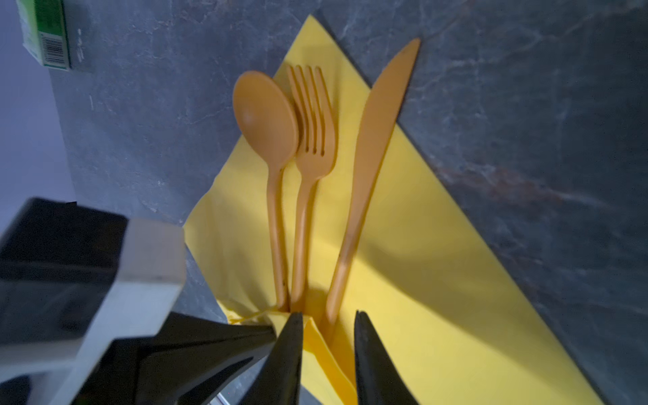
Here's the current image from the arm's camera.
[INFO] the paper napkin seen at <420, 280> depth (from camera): 0.104 meters
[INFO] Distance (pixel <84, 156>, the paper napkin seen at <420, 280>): 0.473 meters
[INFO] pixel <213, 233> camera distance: 0.178 meters
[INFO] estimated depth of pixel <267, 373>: 0.066 meters
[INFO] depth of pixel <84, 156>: 0.335 meters
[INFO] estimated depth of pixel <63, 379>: 0.075 meters
